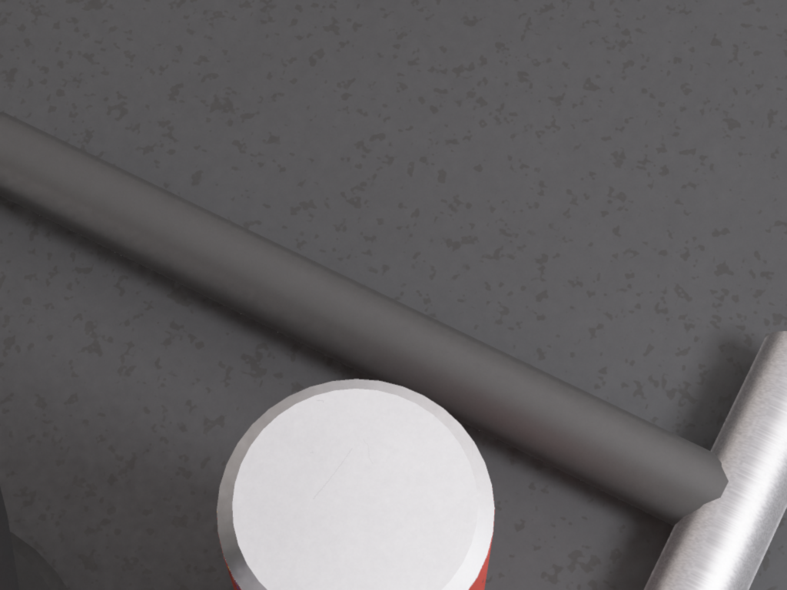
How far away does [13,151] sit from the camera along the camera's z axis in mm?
587

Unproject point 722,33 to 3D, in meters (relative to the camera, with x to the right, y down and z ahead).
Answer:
(0.112, -0.089, 0.633)

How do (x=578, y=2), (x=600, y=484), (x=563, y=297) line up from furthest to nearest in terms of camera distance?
(x=578, y=2)
(x=563, y=297)
(x=600, y=484)

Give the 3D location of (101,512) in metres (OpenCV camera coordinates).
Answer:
(-0.088, 0.066, 0.567)

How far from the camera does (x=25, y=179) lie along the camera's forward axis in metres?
0.59

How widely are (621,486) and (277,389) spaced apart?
112 millimetres

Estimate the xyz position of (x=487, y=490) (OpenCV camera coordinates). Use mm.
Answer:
(22, 47, 444)

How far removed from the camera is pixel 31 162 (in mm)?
586

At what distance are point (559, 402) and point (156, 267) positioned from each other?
13.3 centimetres

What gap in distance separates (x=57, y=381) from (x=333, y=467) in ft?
0.55

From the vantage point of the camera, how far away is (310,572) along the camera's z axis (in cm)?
43.4

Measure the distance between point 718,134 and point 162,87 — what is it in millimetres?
186

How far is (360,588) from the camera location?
432mm

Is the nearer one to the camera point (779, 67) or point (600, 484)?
point (600, 484)

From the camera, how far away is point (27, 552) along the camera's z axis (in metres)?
0.53

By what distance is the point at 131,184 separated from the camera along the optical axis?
0.58m

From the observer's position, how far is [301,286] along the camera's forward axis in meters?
0.57

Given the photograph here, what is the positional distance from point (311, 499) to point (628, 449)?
138 mm

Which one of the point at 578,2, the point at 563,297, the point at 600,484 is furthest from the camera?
the point at 578,2

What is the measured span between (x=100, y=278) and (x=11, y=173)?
4.3 centimetres

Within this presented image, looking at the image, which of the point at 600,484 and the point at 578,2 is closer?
the point at 600,484

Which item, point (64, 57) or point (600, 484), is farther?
point (64, 57)

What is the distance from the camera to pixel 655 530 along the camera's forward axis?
0.56 meters
